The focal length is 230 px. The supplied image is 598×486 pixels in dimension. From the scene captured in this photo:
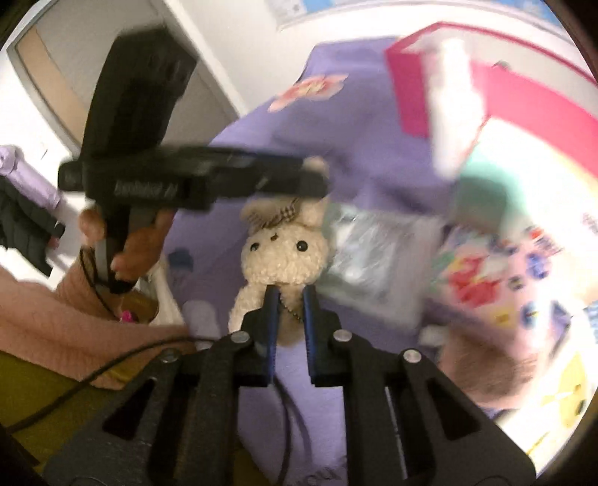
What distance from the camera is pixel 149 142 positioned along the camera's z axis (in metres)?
0.127

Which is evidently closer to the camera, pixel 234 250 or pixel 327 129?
pixel 234 250

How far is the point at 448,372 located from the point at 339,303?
80mm

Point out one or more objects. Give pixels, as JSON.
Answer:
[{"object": "ball chain", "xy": [293, 313]}]

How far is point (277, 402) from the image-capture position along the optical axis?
11.3 cm

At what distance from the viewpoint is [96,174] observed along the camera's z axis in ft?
0.248

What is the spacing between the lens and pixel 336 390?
0.106 m

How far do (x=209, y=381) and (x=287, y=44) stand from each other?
0.817m

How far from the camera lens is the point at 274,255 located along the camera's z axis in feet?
0.408

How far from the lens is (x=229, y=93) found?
1179 mm

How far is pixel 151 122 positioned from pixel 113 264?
10.6cm

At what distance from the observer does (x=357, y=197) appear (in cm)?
17.9

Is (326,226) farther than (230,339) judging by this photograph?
Yes

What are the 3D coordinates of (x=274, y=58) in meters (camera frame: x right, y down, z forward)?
(-0.058, -0.649, 0.662)

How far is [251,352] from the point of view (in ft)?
0.235

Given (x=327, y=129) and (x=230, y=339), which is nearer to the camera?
(x=230, y=339)

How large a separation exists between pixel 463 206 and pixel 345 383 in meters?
0.110

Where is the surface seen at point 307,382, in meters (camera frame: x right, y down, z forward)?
(0.010, 0.087, 0.115)
